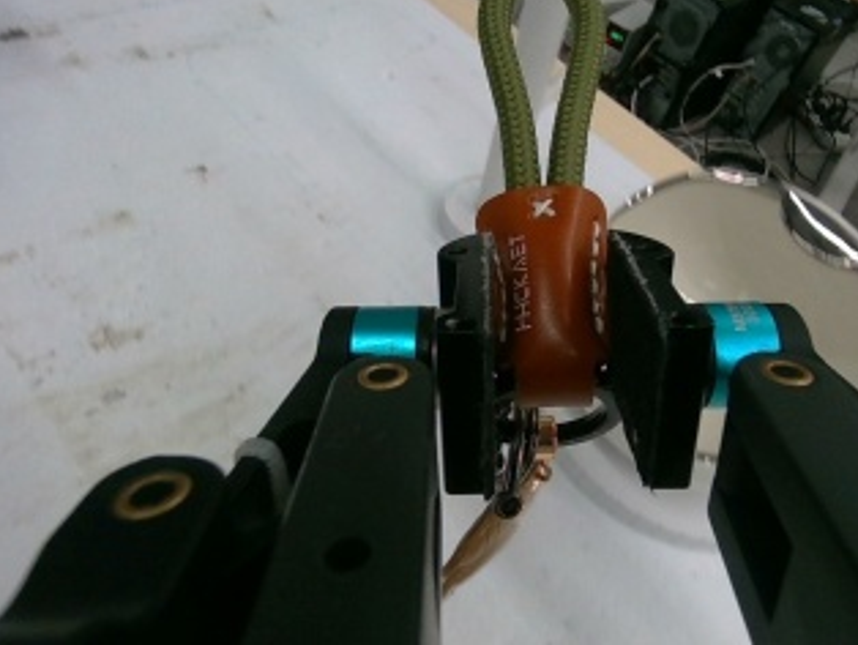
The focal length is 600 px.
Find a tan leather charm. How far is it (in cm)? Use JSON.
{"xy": [545, 222], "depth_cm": 11.3}
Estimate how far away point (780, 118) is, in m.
1.73
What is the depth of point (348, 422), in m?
0.07
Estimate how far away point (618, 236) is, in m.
0.11
